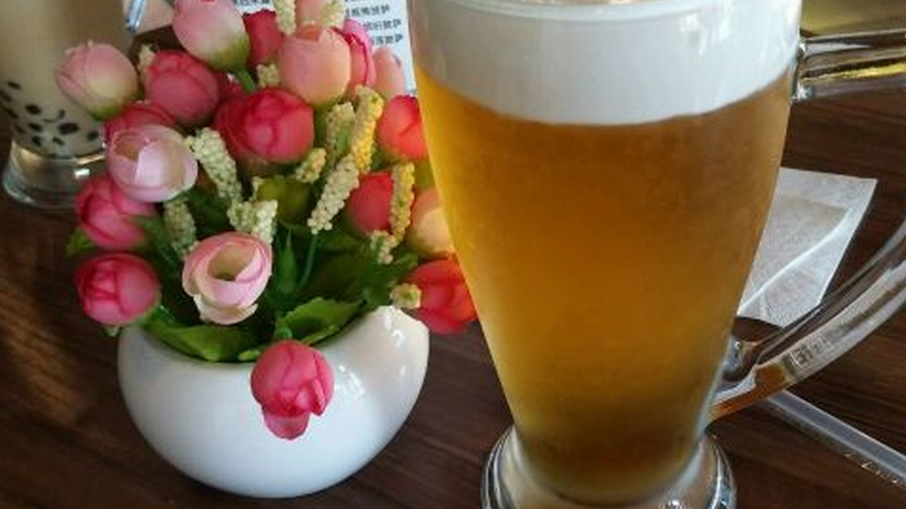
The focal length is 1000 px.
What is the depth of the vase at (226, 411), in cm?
33.7
